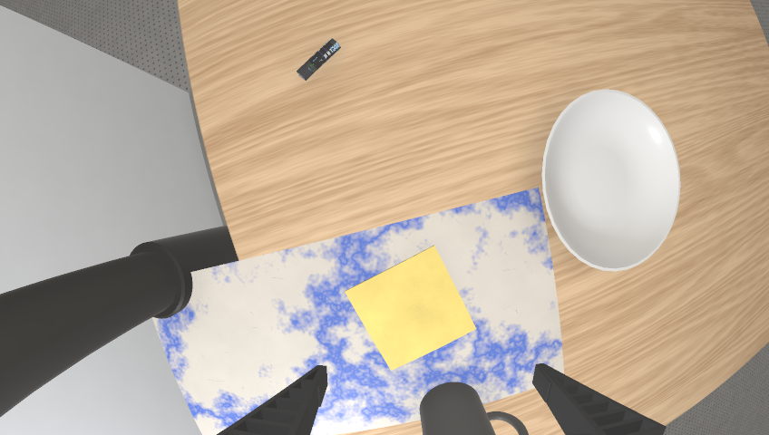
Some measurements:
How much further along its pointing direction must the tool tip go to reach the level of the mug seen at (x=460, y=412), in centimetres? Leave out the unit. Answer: 13.8
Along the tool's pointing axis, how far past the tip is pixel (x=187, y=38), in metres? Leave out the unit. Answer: 0.205
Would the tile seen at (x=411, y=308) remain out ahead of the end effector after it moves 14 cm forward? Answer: Yes
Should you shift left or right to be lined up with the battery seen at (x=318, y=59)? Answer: left
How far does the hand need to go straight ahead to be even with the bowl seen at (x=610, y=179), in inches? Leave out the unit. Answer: 8.0
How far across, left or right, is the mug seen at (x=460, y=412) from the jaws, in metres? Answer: right: 0.046
